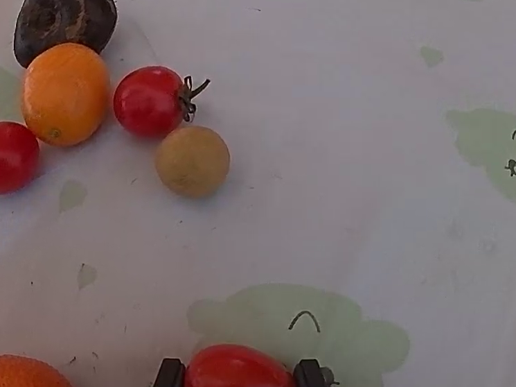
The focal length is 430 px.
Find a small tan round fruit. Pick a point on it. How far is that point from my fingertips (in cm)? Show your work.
Where the fingertips would meet: at (242, 374), depth ≈ 12.9 cm
Small tan round fruit: at (191, 157), depth ≈ 12.5 cm
Forward = object depth - fingertip depth = 12.5 - 12.9 = -0.4 cm
Right of the fingertips ≈ -1.5 cm
Down from the fingertips ≈ -6.7 cm
Straight-line distance = √(forward² + right² + down²) = √((-0.4)² + (-1.5)² + (-6.7)²) = 6.9 cm
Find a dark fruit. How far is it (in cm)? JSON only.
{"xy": [68, 7], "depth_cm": 13.6}
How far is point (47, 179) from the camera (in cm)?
14.6
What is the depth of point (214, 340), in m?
0.127
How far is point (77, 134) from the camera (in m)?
0.140
